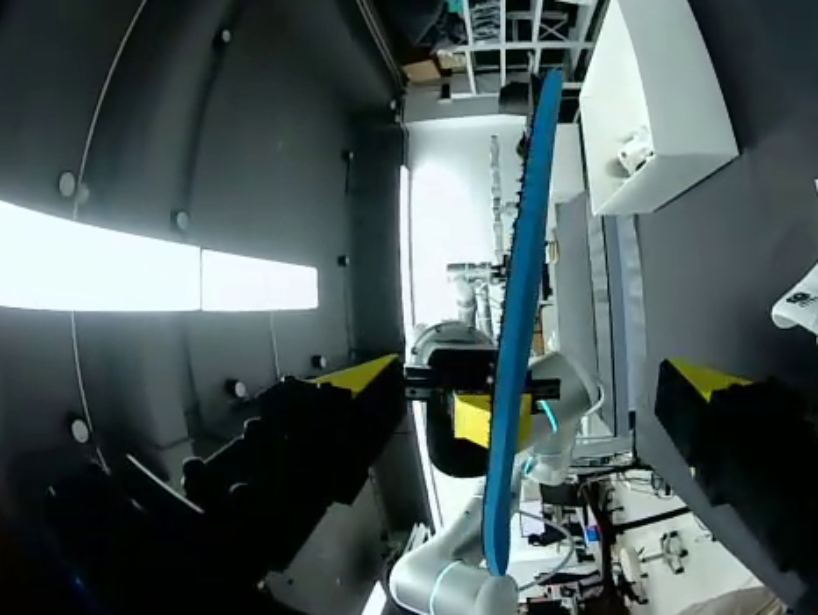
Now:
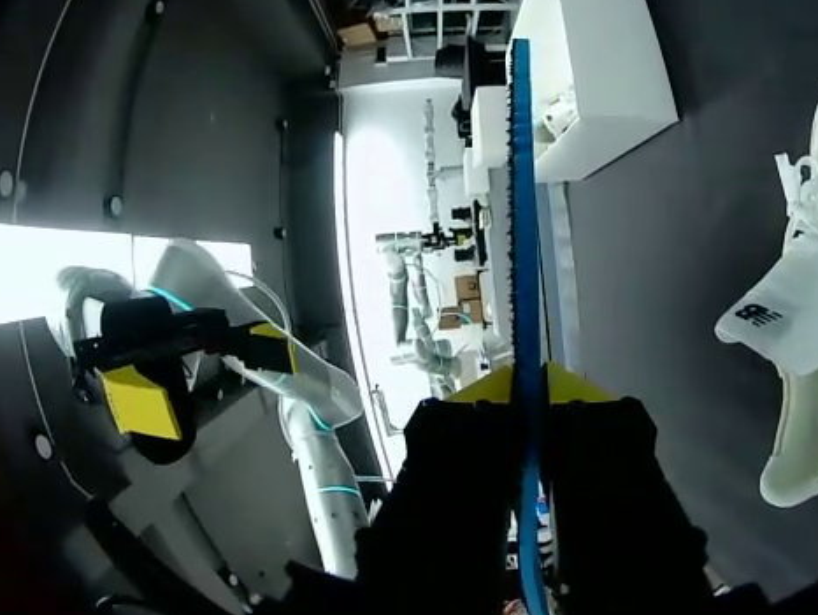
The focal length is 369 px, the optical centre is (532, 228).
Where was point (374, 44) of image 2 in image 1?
[439, 81]
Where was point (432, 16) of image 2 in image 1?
[495, 54]
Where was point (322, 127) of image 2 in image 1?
[387, 160]
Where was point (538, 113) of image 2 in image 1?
[612, 150]
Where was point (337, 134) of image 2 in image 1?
[403, 167]
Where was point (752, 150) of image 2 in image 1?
[800, 180]
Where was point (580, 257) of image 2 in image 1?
[648, 286]
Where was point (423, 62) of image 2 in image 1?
[488, 99]
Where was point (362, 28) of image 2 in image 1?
[426, 65]
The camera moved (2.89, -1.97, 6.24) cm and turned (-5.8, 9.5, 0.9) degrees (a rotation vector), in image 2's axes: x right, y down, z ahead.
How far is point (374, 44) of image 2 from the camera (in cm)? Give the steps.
Same point in image 1: (439, 81)
Lens distortion: too large to triangulate
Depth by eye ≈ 437.5 cm
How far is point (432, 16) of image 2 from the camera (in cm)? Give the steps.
Same point in image 1: (495, 54)
Lens distortion: too large to triangulate
Depth by eye ≈ 407.1 cm
